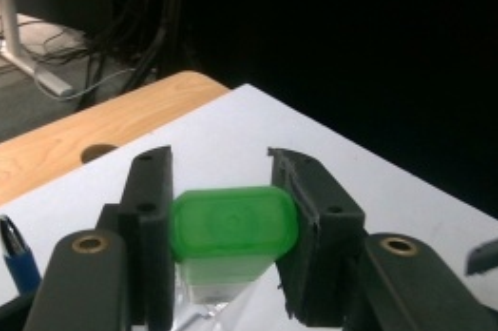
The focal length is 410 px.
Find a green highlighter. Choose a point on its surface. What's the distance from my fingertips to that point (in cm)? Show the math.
Where the fingertips would meet: at (212, 204), depth ≈ 10.8 cm
Green highlighter: at (234, 223), depth ≈ 8.8 cm
Ahead = object depth − fingertip depth = 8.8 − 10.8 = -2.0 cm
Right of the fingertips ≈ 0.4 cm
Down from the fingertips ≈ 0.5 cm
Total distance = √(ahead² + right² + down²) = √((-2.0)² + 0.4² + 0.5²) = 2.1 cm
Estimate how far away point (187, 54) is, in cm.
140.2
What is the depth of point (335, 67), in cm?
102.5
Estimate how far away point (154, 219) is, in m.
0.080
